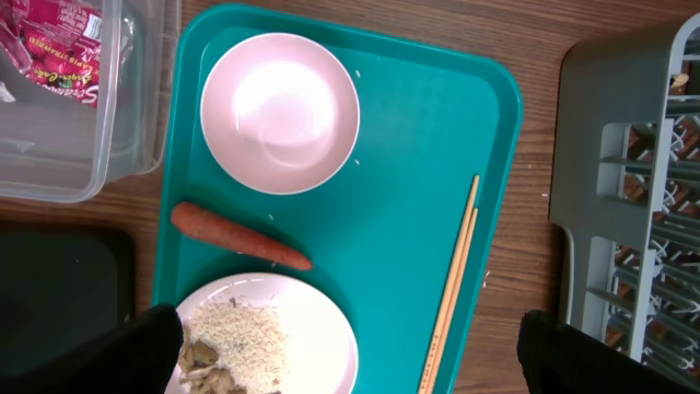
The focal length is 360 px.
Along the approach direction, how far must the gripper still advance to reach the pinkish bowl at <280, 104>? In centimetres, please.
Looks like 24.2 cm.
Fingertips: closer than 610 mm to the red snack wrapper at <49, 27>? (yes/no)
yes
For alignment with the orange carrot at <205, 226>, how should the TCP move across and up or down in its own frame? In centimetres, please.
Shift 12.3 cm to the left and 8.1 cm down.
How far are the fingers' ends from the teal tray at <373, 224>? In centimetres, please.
About 24.7 cm.
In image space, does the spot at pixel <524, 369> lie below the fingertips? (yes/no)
Yes.
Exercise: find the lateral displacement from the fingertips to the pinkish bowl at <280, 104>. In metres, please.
Looks like 0.061 m to the left.
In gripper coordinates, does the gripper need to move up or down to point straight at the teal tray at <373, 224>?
For pointing at the teal tray at <373, 224>, the required vertical shift in the tool frame is down.
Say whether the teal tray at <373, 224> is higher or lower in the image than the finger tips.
The teal tray at <373, 224> is higher in the image.
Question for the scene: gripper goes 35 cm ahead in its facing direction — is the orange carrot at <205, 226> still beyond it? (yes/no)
no
